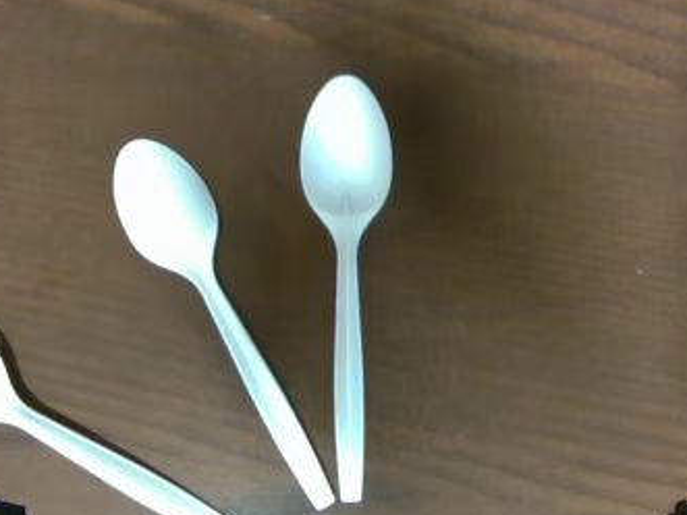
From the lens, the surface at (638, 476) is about 10.2 in away.
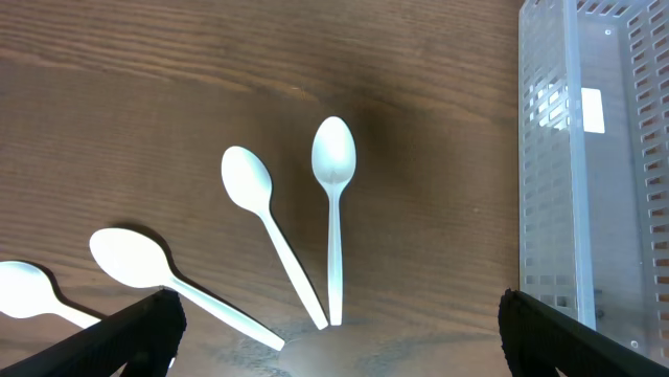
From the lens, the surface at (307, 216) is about 11.1 in away.
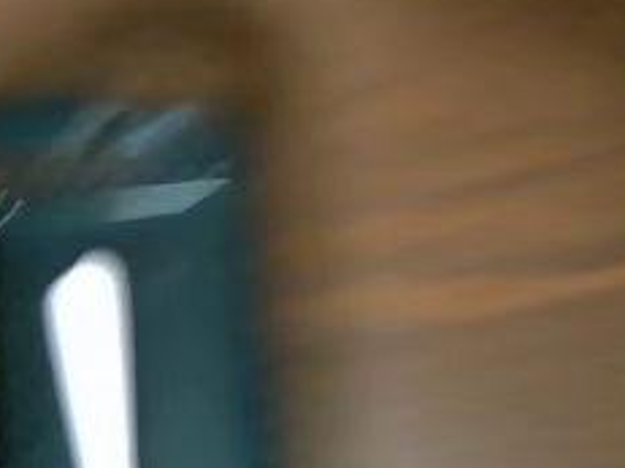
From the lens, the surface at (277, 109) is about 13.5 in away.
